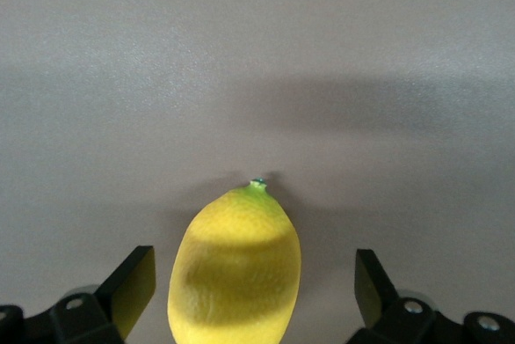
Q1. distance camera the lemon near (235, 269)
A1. 14.3 cm.

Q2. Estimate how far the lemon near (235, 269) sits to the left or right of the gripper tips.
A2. 0.7 cm left.

